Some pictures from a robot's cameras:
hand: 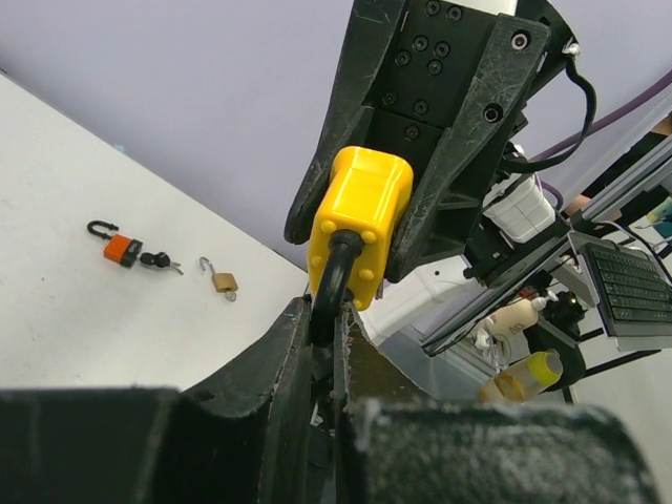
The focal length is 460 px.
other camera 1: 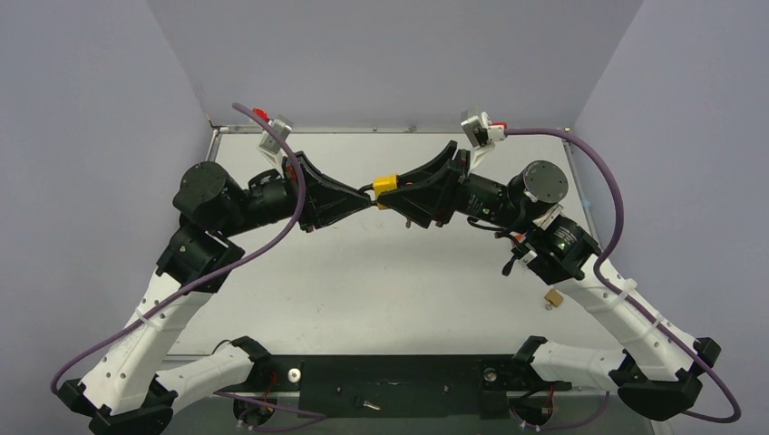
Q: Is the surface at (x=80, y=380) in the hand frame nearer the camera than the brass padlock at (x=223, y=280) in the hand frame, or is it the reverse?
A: the surface at (x=80, y=380) in the hand frame
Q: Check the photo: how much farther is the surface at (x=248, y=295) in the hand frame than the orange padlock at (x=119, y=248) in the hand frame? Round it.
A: approx. 10 cm
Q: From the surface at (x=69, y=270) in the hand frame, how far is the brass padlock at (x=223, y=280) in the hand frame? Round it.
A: approx. 22 cm
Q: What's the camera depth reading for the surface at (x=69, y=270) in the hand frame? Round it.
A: approx. 63 cm
